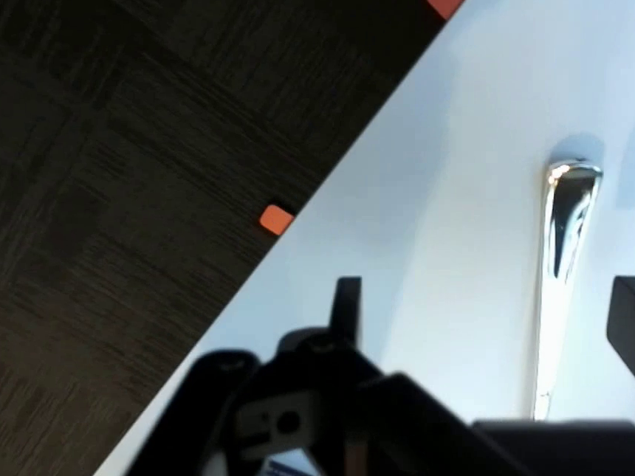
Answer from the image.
What distance is the point at (286,3) from the camera at? 28.7 inches.
What distance is the spoon at (556,284) from the camera at? 7.4 inches.
What distance is the point at (267,262) from the camera at? 7.9 inches.
What distance is the point at (147,137) from the camera at? 32.6 inches.
What distance is the point at (540,51) from the camera at? 6.3 inches.
What distance is the point at (594,125) from the camera at? 6.5 inches.
